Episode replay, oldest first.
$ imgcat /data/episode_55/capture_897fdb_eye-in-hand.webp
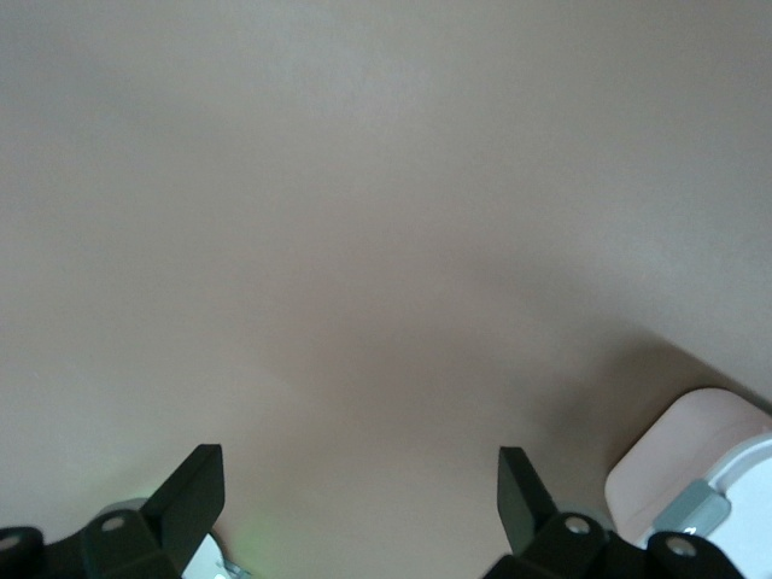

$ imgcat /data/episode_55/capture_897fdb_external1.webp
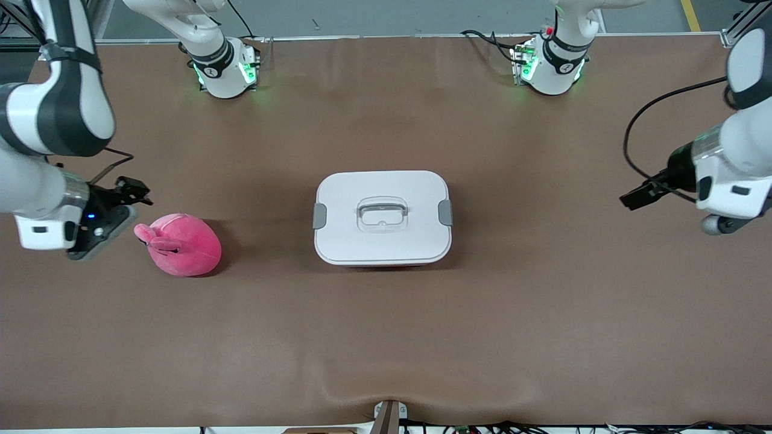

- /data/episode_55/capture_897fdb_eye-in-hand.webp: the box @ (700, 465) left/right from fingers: 0.29 metres to the right.
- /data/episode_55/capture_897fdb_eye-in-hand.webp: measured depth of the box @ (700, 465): 0.42 metres.
